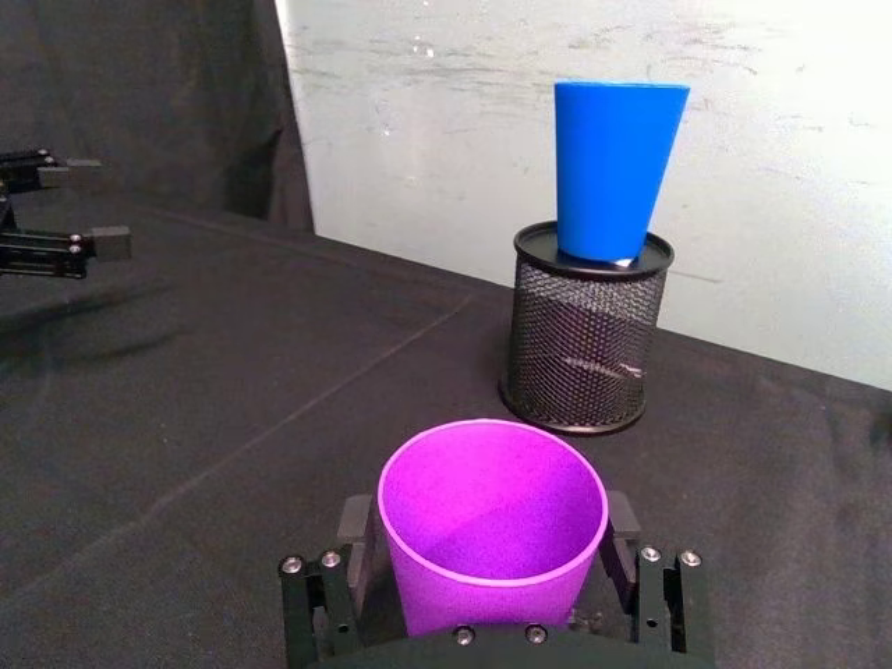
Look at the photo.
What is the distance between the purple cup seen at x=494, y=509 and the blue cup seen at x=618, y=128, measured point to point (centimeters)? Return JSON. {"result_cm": 17.4}
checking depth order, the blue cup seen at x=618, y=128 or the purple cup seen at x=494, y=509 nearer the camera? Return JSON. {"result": "purple cup"}
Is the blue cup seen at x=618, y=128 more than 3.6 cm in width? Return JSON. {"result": true}
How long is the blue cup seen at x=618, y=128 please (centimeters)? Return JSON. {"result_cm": 8.5}
